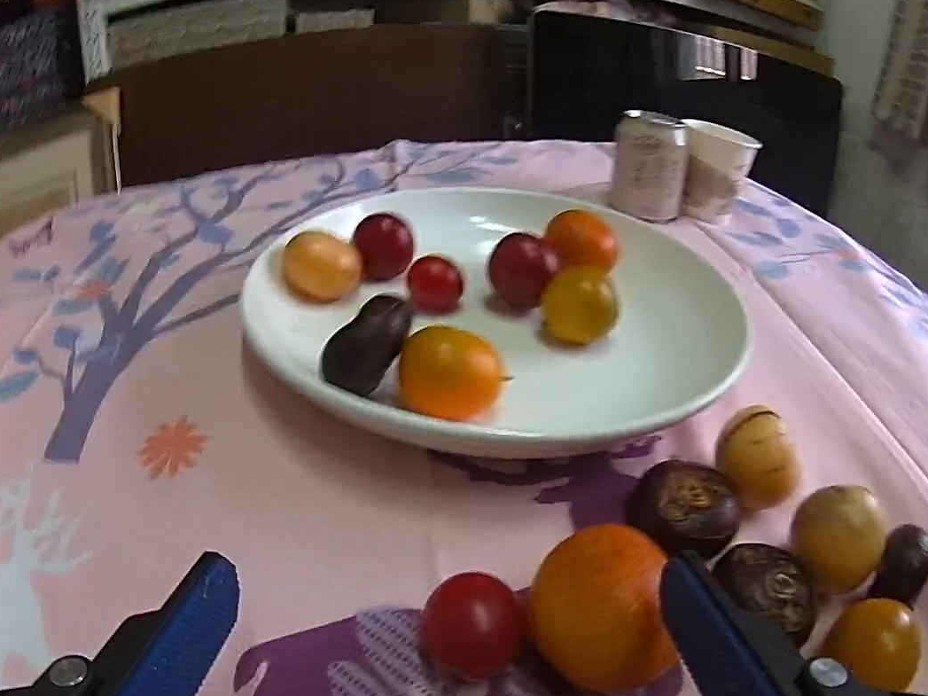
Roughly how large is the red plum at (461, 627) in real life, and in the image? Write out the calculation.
Actual span ≈ 2.9 cm
Opposite edges: (419, 627), (526, 627)
Span in the image = 526 − 419 = 107 px
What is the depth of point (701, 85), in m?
1.000
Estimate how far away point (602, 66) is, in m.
0.952
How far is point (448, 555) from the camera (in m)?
0.178
